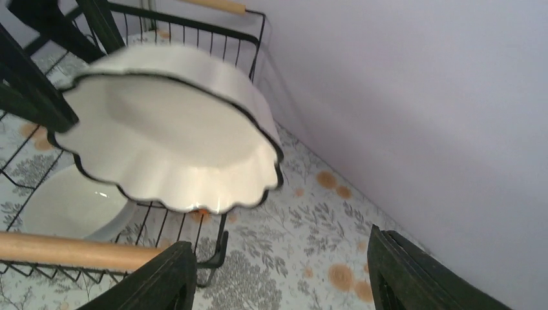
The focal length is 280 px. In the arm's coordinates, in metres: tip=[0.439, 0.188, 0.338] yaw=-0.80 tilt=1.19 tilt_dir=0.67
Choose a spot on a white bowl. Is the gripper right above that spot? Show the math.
White bowl: at (79, 208)
Spot straight below the gripper: below the picture
Offset right in the picture ≈ -0.202 m
Offset up in the picture ≈ 0.145 m
Picture right, in the arm's axes = (cos(yaw), sin(yaw)) = (cos(-0.80), sin(-0.80)) = (0.697, -0.717)
Picture up, in the arm's axes = (-sin(yaw), cos(yaw)) = (0.717, 0.697)
Move = offset right × picture right + offset up × picture up = -0.202 × (0.697, -0.717) + 0.145 × (0.717, 0.697) = (-0.037, 0.246) m
New position = tip + move = (0.439, 0.188) + (-0.037, 0.246) = (0.402, 0.434) m
Distance to move = √((-0.037)² + 0.246²) = 0.249 m
Lined up (within 0.02 m)? 0.249 ≥ 0.02, so no
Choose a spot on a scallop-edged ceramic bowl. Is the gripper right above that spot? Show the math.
Scallop-edged ceramic bowl: at (172, 138)
Spot straight below the gripper: below the picture
Offset right in the picture ≈ -0.067 m
Offset up in the picture ≈ 0.109 m
Picture right, in the arm's axes = (cos(yaw), sin(yaw)) = (cos(-0.80), sin(-0.80)) = (0.697, -0.717)
Picture up, in the arm's axes = (-sin(yaw), cos(yaw)) = (0.717, 0.697)
Move = offset right × picture right + offset up × picture up = -0.067 × (0.697, -0.717) + 0.109 × (0.717, 0.697) = (0.031, 0.124) m
New position = tip + move = (0.439, 0.188) + (0.031, 0.124) = (0.470, 0.312) m
Distance to move = √(0.031² + 0.124²) = 0.128 m
Lined up (within 0.02 m)? 0.128 ≥ 0.02, so no
